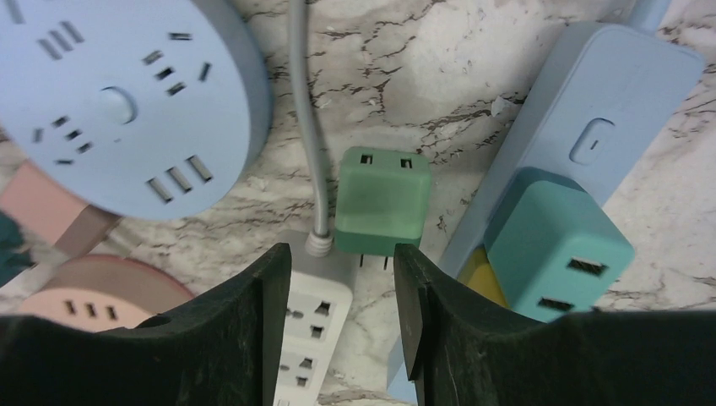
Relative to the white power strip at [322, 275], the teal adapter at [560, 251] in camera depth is closer.
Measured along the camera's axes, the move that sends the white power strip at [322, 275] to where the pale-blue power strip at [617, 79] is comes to 11.0 cm right, 7.9 cm up and 5.5 cm back.
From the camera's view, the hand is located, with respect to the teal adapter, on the left.
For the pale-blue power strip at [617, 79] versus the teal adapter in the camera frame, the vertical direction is up.
